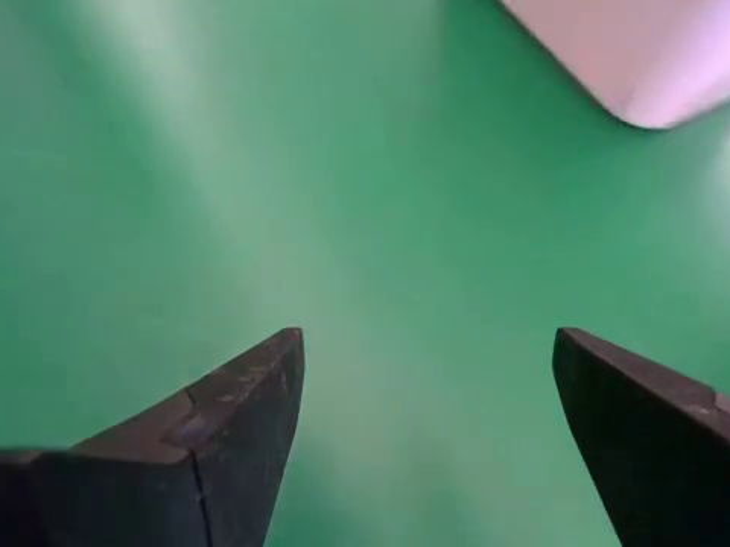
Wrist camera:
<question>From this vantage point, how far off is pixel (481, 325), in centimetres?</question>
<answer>Approx. 18.7 cm</answer>
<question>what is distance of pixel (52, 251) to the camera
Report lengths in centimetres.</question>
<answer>Approx. 18.7 cm</answer>
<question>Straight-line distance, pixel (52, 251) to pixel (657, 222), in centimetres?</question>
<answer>Approx. 25.0 cm</answer>
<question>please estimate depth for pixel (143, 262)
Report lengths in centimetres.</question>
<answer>Approx. 18.8 cm</answer>
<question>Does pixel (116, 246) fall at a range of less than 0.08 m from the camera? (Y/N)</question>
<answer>N</answer>
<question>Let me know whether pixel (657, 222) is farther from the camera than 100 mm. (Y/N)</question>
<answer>Y</answer>
